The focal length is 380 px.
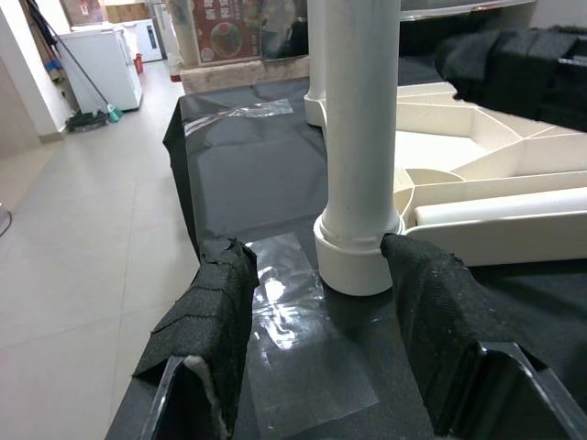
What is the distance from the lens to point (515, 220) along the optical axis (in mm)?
213

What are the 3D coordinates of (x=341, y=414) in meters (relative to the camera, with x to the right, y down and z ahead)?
(0.019, 0.083, 0.158)

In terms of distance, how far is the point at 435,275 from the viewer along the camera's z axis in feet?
0.253

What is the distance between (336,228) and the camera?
0.212 metres

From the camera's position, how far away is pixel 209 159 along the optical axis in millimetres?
430

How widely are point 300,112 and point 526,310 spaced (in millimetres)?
429

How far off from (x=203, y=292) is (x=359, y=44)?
13.6 centimetres

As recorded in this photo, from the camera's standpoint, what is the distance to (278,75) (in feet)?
3.657

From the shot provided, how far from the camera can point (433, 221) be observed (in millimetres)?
233

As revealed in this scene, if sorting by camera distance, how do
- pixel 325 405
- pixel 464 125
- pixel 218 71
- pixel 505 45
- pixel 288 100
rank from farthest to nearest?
pixel 218 71 → pixel 288 100 → pixel 464 125 → pixel 325 405 → pixel 505 45

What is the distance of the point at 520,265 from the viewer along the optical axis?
22.9 cm

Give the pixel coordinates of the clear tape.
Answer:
[293, 339]

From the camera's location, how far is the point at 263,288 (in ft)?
0.763

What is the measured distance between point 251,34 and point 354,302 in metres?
1.046

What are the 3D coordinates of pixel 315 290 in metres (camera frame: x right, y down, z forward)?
(0.011, 0.043, 0.227)

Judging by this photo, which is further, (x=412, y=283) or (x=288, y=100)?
(x=288, y=100)

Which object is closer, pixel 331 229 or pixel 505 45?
pixel 505 45

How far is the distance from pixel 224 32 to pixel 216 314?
1137mm
